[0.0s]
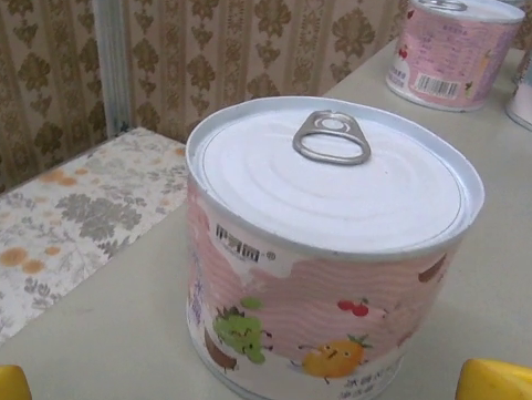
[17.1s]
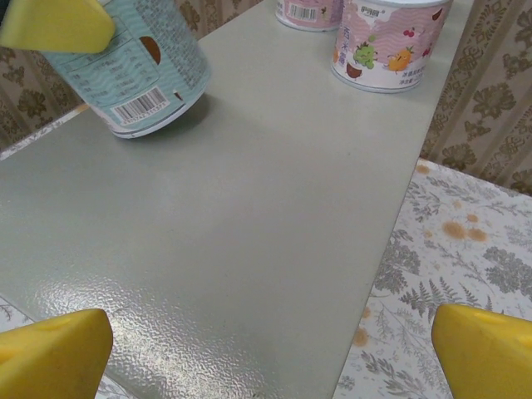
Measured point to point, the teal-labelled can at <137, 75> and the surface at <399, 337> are four hundred seventy-five millimetres apart.
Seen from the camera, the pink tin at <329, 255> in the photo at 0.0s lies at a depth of eighty-six millimetres.
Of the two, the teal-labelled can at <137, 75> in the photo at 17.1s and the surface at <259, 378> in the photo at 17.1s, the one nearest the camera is the surface at <259, 378> in the photo at 17.1s.
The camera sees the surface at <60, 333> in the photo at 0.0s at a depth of one hundred thirty millimetres.
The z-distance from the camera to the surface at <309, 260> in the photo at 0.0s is eighty-seven millimetres.
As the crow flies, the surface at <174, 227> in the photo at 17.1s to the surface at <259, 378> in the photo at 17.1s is seventy-seven millimetres.
